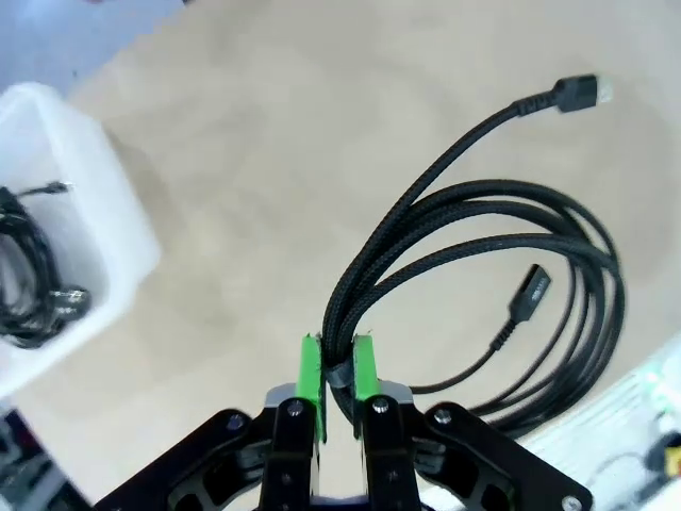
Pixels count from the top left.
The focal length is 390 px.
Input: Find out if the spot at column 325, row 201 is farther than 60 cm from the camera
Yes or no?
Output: no
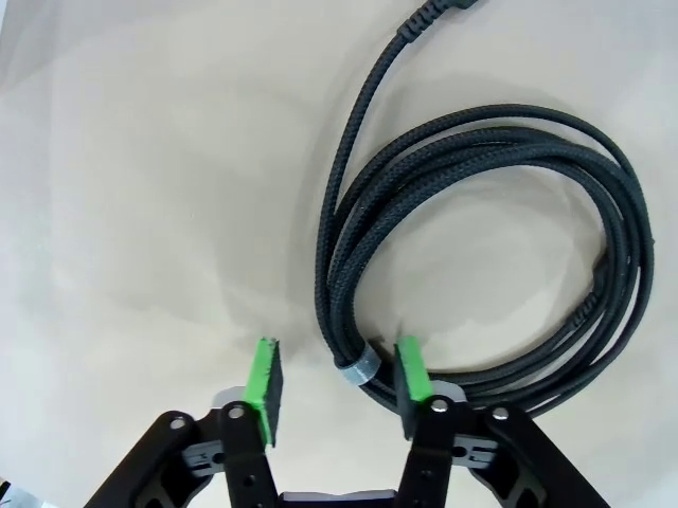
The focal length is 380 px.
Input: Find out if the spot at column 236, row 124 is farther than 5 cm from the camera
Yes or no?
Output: yes
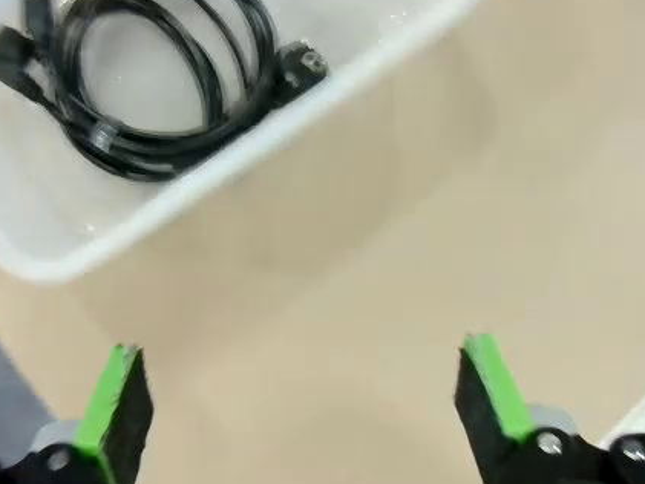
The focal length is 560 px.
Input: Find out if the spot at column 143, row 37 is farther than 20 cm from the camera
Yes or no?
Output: yes
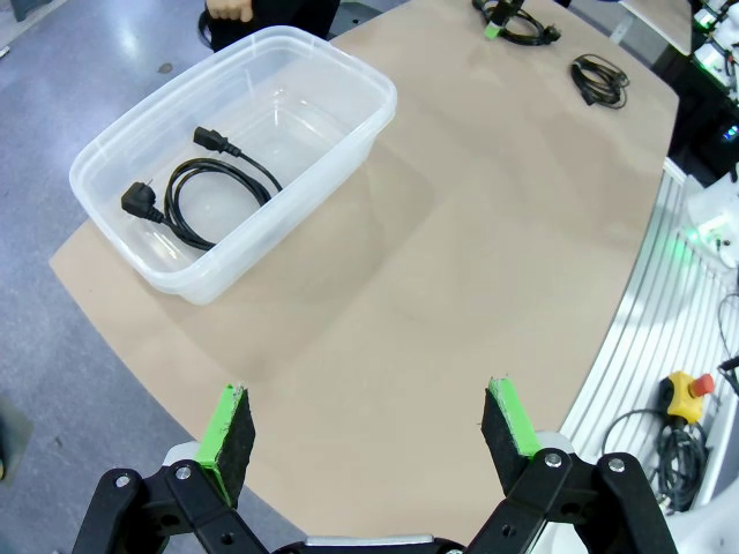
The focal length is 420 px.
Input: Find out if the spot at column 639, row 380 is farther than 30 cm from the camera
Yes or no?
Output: yes
